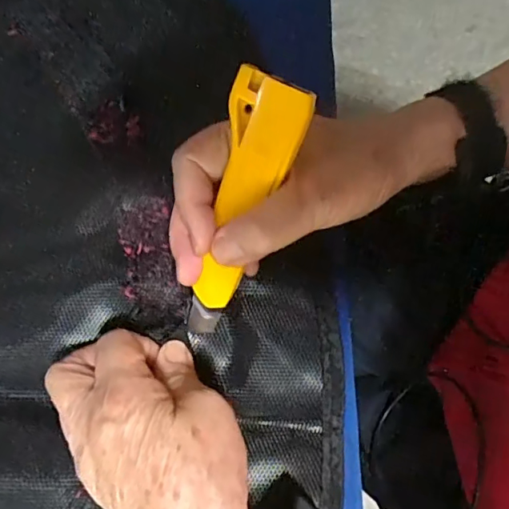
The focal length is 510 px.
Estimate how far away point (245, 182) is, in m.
0.263
